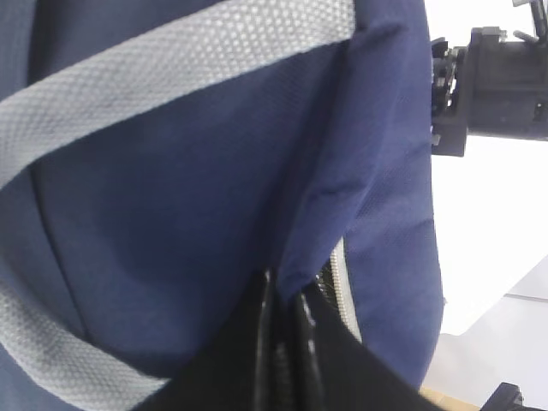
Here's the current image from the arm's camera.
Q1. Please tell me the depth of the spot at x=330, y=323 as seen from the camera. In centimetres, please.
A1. About 8.8 cm.

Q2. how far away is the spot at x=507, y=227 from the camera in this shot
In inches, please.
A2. Close to 25.6 in.

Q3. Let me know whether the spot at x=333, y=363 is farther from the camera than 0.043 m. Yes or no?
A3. yes

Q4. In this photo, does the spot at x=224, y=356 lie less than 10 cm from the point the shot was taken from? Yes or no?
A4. yes

